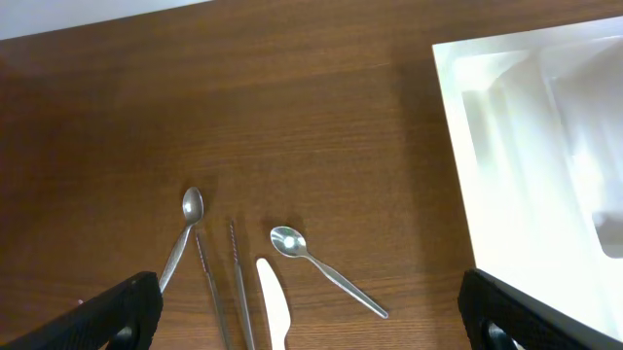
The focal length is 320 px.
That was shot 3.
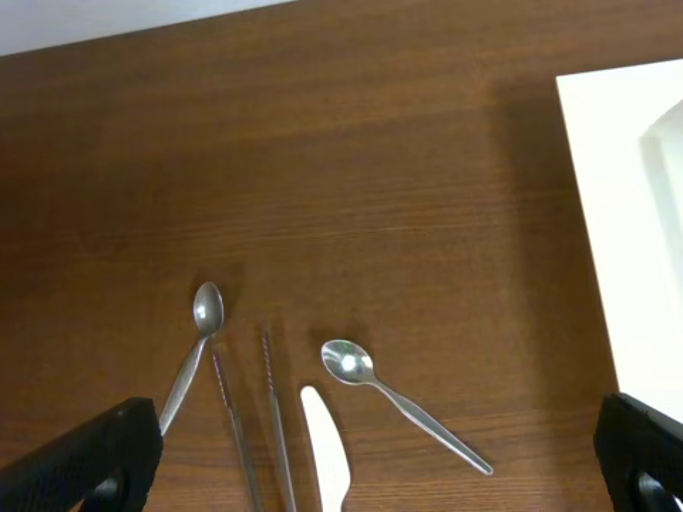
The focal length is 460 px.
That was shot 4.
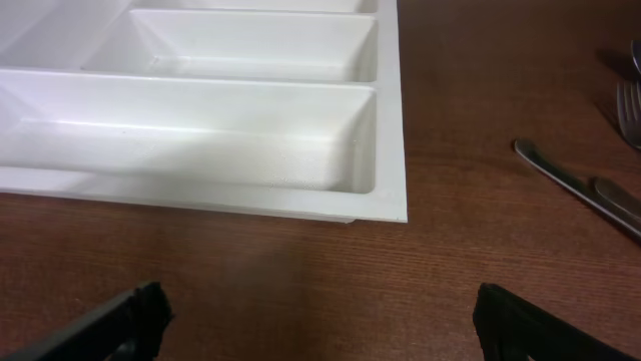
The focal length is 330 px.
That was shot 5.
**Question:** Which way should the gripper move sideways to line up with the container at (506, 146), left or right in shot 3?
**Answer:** Right.

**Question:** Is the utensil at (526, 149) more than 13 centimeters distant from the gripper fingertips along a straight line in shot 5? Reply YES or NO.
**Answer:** YES.

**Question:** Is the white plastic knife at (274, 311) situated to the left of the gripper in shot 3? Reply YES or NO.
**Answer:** YES.

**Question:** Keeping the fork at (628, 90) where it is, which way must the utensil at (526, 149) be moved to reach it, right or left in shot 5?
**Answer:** Right.

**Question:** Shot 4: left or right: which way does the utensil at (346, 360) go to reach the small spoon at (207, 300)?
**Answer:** Left.

